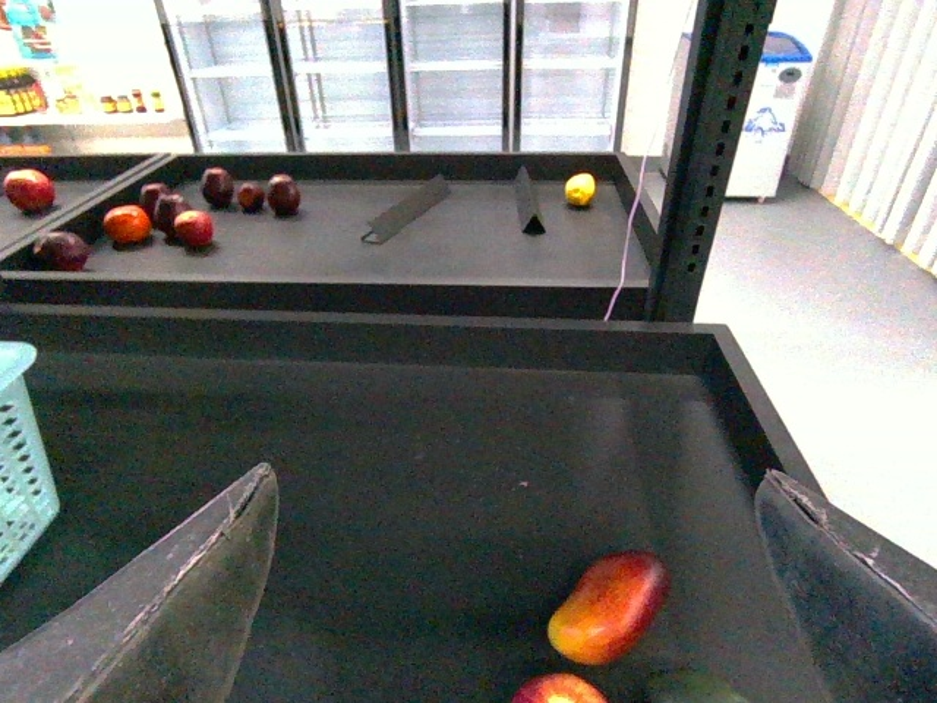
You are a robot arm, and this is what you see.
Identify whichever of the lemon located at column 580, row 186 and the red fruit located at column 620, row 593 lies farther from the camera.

the lemon

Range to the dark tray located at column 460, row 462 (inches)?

26.3 inches

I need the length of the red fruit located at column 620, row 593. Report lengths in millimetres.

113 millimetres

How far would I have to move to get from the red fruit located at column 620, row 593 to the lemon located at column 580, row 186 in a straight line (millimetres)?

1026 millimetres

